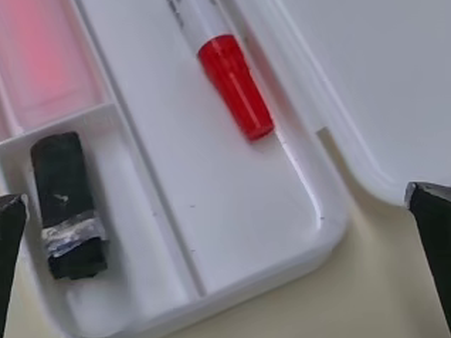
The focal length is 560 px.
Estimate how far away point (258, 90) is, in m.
0.170
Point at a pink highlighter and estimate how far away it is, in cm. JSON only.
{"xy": [26, 24], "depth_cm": 17.4}
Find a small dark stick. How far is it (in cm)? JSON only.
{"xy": [74, 235], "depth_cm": 14.5}
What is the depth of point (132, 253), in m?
0.157
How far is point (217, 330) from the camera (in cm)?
15.0
